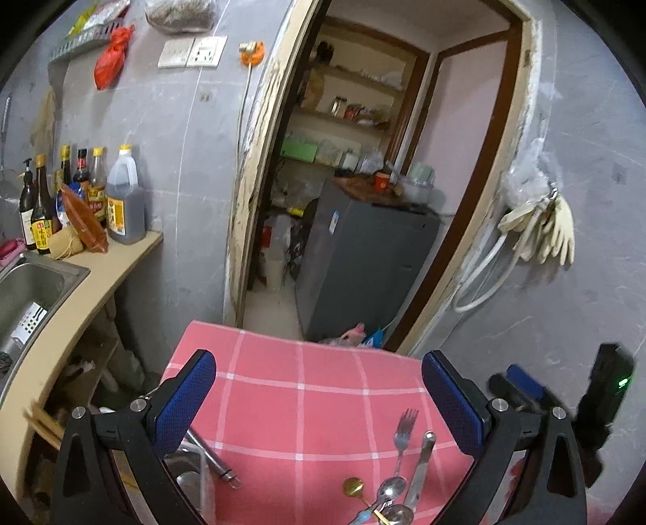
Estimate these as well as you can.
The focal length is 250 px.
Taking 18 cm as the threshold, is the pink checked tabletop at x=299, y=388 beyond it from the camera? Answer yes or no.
Yes.
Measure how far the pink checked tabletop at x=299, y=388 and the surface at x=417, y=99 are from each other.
Approximately 194.0 cm.
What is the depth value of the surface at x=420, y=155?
Approximately 138.9 cm.
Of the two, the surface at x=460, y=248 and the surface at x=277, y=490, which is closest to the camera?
The surface at x=277, y=490.
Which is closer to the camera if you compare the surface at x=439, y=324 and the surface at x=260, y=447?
The surface at x=260, y=447.
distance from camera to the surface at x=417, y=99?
Approximately 135.3 cm.
